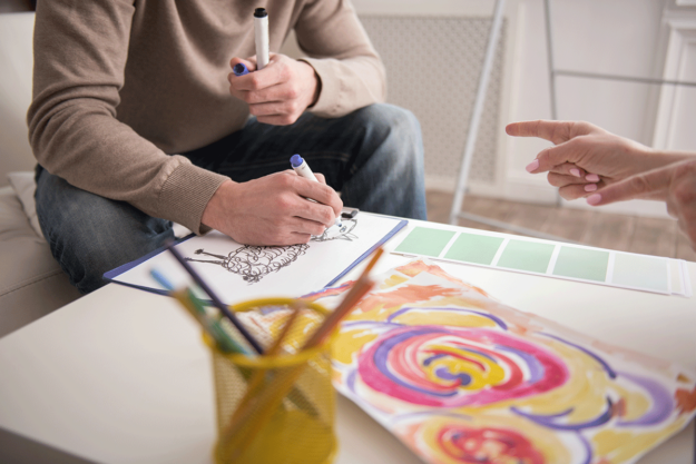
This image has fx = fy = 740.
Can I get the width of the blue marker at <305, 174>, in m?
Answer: The physical width of the blue marker at <305, 174> comes out to 0.015 m.
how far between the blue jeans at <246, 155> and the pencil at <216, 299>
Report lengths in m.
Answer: The blue jeans at <246, 155> and the pencil at <216, 299> sit about 0.680 m from each other.
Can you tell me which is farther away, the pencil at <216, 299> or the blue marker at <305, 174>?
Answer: Measured from the camera, the farther of the pencil at <216, 299> and the blue marker at <305, 174> is the blue marker.
